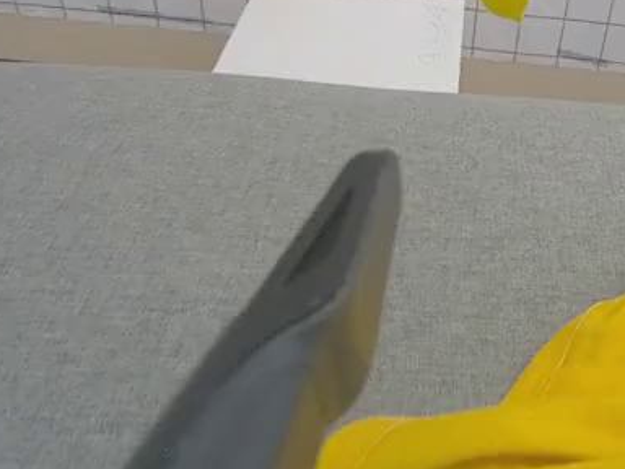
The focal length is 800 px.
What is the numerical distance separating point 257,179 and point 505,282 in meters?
0.10

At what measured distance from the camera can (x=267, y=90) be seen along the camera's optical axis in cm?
37.2

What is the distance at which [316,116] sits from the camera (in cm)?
34.9

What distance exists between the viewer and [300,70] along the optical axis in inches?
28.61

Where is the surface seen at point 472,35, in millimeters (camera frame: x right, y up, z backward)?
(170, 217, -837)

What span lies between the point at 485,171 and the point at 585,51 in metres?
0.59

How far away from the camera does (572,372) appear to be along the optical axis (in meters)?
0.23

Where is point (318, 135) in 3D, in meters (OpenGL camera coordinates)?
(0.003, 0.041, -0.335)

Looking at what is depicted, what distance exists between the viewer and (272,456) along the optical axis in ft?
0.25

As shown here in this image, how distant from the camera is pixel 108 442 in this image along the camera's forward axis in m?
0.24

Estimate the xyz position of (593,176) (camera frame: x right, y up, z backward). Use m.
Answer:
(0.112, 0.022, -0.307)

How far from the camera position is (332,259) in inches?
3.58

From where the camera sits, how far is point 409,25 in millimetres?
776

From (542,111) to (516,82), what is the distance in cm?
53.5

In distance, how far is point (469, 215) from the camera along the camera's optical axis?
29.2cm

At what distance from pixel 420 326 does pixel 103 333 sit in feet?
0.31
